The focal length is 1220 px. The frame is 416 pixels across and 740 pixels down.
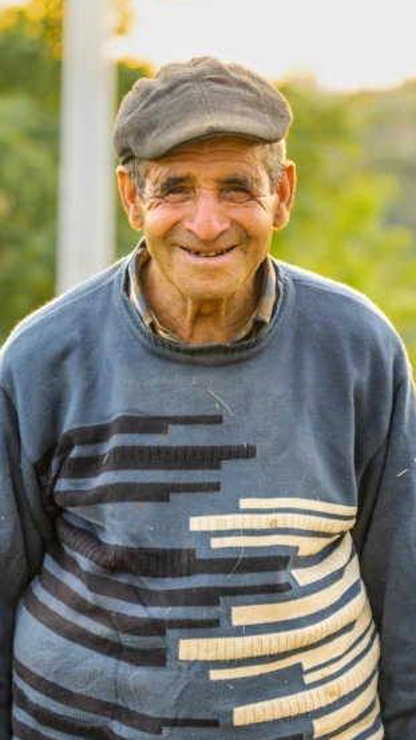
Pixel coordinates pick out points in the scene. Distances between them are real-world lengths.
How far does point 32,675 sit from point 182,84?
87 cm

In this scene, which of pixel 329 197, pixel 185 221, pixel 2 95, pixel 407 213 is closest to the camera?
pixel 185 221

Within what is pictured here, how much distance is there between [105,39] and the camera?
21.4ft

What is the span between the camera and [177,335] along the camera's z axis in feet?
5.79

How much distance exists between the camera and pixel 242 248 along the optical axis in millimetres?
1714

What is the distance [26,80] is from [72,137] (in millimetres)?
8350

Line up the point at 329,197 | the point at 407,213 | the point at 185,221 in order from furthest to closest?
the point at 407,213 > the point at 329,197 > the point at 185,221

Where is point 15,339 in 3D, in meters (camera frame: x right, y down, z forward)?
(-0.28, -0.05, 1.79)

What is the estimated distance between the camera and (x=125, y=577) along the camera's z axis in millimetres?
1695

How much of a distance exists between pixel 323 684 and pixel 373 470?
0.32 m

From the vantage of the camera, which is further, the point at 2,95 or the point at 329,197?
the point at 329,197

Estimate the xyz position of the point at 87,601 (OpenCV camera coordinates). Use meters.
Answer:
(-0.17, 0.33, 1.72)

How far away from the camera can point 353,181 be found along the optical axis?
20504 mm

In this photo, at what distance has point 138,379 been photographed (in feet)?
5.63

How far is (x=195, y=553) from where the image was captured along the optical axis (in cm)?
166

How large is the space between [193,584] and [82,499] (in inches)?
8.4

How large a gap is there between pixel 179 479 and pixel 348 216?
799 inches

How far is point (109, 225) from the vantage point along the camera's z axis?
259 inches

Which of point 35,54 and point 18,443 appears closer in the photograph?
point 18,443

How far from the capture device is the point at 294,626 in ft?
5.50

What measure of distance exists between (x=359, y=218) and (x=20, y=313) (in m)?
9.55

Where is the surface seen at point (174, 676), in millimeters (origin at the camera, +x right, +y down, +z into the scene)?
(-45, 419, 1643)
